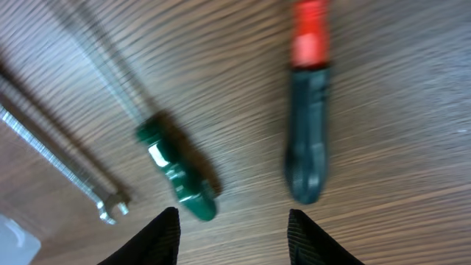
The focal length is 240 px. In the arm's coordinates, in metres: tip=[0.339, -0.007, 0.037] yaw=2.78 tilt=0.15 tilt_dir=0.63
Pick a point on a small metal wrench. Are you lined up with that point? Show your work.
Small metal wrench: at (107, 199)
Going straight down, the gripper lands at: (240, 147)
Gap right in the image ~ -0.089 m
Gap up in the image ~ -0.044 m
Image right, in the arm's axes = (cos(yaw), sin(yaw)) = (cos(2.78), sin(2.78)) = (-0.935, 0.354)
Image up, in the arm's axes = (-sin(yaw), cos(yaw)) = (-0.354, -0.935)
Move = gap right * image right + gap up * image up = -0.089 * (-0.935, 0.354) + (-0.044) * (-0.354, -0.935) = (0.099, 0.010) m
Goal = tip + move = (0.339, -0.007) + (0.099, 0.010) = (0.438, 0.003) m
Distance to move = sqrt(0.099**2 + 0.010**2) = 0.100 m
Lined up (within 0.02 m)? 0.100 >= 0.02, so no
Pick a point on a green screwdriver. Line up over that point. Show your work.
Green screwdriver: at (74, 15)
Going straight down, the gripper lands at: (240, 147)
Gap right in the image ~ -0.077 m
Gap up in the image ~ 0.067 m
Image right, in the arm's axes = (cos(yaw), sin(yaw)) = (cos(2.78), sin(2.78)) = (-0.935, 0.354)
Image up, in the arm's axes = (-sin(yaw), cos(yaw)) = (-0.354, -0.935)
Move = gap right * image right + gap up * image up = -0.077 * (-0.935, 0.354) + 0.067 * (-0.354, -0.935) = (0.048, -0.090) m
Goal = tip + move = (0.339, -0.007) + (0.048, -0.090) = (0.387, -0.097) m
Distance to move = sqrt(0.048**2 + (-0.090)**2) = 0.102 m
Lined up before the move (within 0.02 m)? 0.102 >= 0.02, so no
